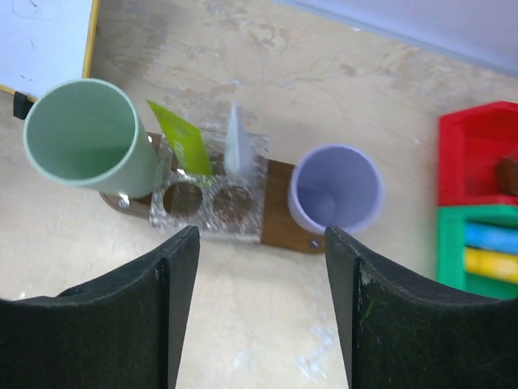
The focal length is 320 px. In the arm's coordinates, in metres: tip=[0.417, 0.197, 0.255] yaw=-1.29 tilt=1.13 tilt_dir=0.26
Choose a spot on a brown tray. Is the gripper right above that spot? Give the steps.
Brown tray: at (279, 212)
Going straight down, the gripper lands at: (253, 258)
Error right in the picture: about 0.030 m
Error up in the picture: about 0.051 m
Picture right, in the arm's axes = (cos(yaw), sin(yaw)) = (cos(-1.29), sin(-1.29)) = (0.277, -0.961)
Picture up, in the arm's axes = (-sin(yaw), cos(yaw)) = (0.961, 0.277)
Move = error right * picture right + error up * picture up = 0.030 * (0.277, -0.961) + 0.051 * (0.961, 0.277) = (0.057, -0.015) m
Goal = tip + move = (0.417, 0.197) + (0.057, -0.015) = (0.474, 0.182) m
Distance to move = sqrt(0.057^2 + (-0.015)^2) = 0.059 m
Lined up (within 0.02 m)? 0.059 >= 0.02, so no
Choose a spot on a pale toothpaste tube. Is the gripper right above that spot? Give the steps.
Pale toothpaste tube: at (235, 146)
Going straight down, the gripper lands at: (253, 258)
Error right in the picture: about -0.015 m
Error up in the picture: about 0.070 m
Picture right, in the arm's axes = (cos(yaw), sin(yaw)) = (cos(-1.29), sin(-1.29)) = (0.277, -0.961)
Picture up, in the arm's axes = (-sin(yaw), cos(yaw)) = (0.961, 0.277)
Move = error right * picture right + error up * picture up = -0.015 * (0.277, -0.961) + 0.070 * (0.961, 0.277) = (0.063, 0.034) m
Goal = tip + move = (0.417, 0.197) + (0.063, 0.034) = (0.480, 0.231) m
Distance to move = sqrt(0.063^2 + 0.034^2) = 0.072 m
Lined up (within 0.02 m)? 0.072 >= 0.02, so no
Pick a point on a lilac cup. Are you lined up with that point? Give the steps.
Lilac cup: at (333, 189)
Going straight down, the gripper lands at: (253, 258)
Error right in the picture: about 0.090 m
Error up in the picture: about 0.075 m
Picture right, in the arm's axes = (cos(yaw), sin(yaw)) = (cos(-1.29), sin(-1.29)) = (0.277, -0.961)
Picture up, in the arm's axes = (-sin(yaw), cos(yaw)) = (0.961, 0.277)
Move = error right * picture right + error up * picture up = 0.090 * (0.277, -0.961) + 0.075 * (0.961, 0.277) = (0.097, -0.066) m
Goal = tip + move = (0.417, 0.197) + (0.097, -0.066) = (0.514, 0.131) m
Distance to move = sqrt(0.097^2 + (-0.066)^2) = 0.117 m
Lined up (within 0.02 m)? 0.117 >= 0.02, so no
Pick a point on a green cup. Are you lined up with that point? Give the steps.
Green cup: at (82, 134)
Going straight down, the gripper lands at: (253, 258)
Error right in the picture: about -0.165 m
Error up in the picture: about 0.110 m
Picture right, in the arm's axes = (cos(yaw), sin(yaw)) = (cos(-1.29), sin(-1.29)) = (0.277, -0.961)
Picture up, in the arm's axes = (-sin(yaw), cos(yaw)) = (0.961, 0.277)
Move = error right * picture right + error up * picture up = -0.165 * (0.277, -0.961) + 0.110 * (0.961, 0.277) = (0.060, 0.189) m
Goal = tip + move = (0.417, 0.197) + (0.060, 0.189) = (0.477, 0.386) m
Distance to move = sqrt(0.060^2 + 0.189^2) = 0.198 m
Lined up (within 0.02 m)? 0.198 >= 0.02, so no
